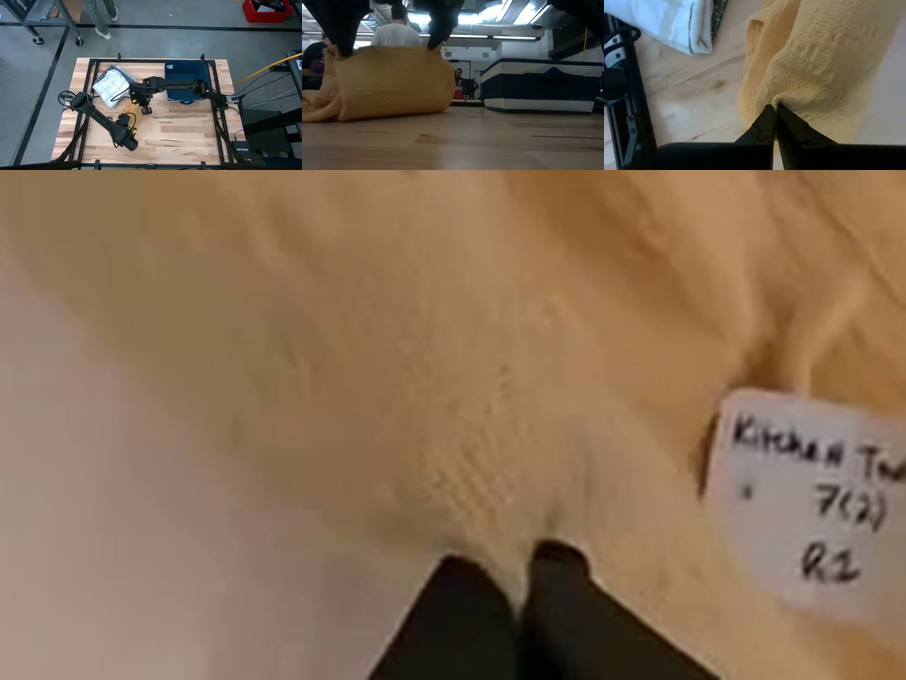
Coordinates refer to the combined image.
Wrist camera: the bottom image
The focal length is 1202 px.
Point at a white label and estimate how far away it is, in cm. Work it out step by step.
Location: (826, 504)
Edge pixels: (799, 603), (845, 409)
Size in the image = √((845 − 799)² + (603 − 409)²) = 199 px
True size ≈ 3.7 cm
Depth = focal length × true size / size in the image = 1202 × 3.7 / 199 = 22.3 cm
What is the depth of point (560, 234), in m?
0.210
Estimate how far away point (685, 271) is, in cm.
21.1
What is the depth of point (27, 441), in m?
0.255
